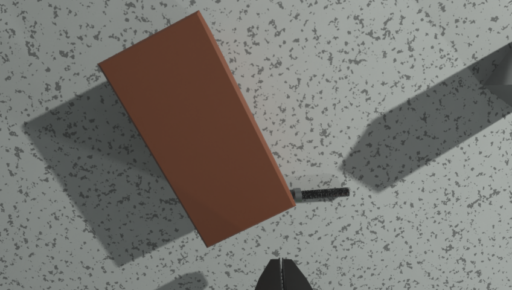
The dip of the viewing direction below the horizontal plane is 79 degrees.
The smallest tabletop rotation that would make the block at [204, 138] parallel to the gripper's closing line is 64 degrees.
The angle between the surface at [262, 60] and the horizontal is 0 degrees.
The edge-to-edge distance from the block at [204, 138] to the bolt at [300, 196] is 7 mm.
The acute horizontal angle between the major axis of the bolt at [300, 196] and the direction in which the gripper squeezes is 3 degrees.
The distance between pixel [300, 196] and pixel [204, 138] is 73 mm.
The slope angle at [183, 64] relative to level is 0 degrees.
